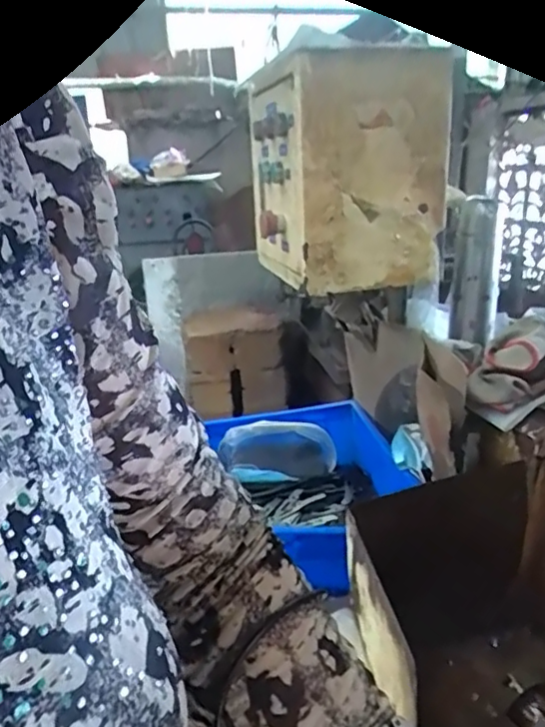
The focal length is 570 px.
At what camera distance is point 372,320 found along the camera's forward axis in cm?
92.9

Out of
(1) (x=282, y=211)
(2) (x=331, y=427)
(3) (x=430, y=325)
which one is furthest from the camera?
(2) (x=331, y=427)

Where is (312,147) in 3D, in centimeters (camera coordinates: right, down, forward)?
(4.9, -26.3, 69.9)

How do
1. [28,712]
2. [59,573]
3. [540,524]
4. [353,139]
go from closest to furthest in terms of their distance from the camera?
[28,712] < [59,573] < [540,524] < [353,139]

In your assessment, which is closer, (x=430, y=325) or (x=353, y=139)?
(x=353, y=139)

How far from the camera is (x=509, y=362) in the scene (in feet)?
2.602

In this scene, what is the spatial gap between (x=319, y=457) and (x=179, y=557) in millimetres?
791

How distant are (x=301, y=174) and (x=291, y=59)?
134mm

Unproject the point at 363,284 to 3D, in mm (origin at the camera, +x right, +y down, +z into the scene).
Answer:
(123, -107, 772)

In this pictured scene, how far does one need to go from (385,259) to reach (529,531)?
38.0 centimetres

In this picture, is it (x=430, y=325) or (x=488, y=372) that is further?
(x=430, y=325)

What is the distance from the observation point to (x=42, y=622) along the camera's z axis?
15.1cm

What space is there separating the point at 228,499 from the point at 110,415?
87 millimetres

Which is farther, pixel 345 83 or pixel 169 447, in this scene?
pixel 345 83

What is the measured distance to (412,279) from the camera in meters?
0.828

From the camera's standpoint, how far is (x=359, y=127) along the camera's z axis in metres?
0.686

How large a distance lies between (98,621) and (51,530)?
3.0 cm

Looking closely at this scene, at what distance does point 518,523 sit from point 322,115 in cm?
54.1

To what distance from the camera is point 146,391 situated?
0.243 m

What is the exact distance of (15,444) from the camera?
0.538 feet

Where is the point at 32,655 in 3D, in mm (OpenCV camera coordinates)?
(-61, 74, 145)

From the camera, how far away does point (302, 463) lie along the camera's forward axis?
41.59 inches

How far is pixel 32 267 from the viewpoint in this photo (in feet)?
0.618
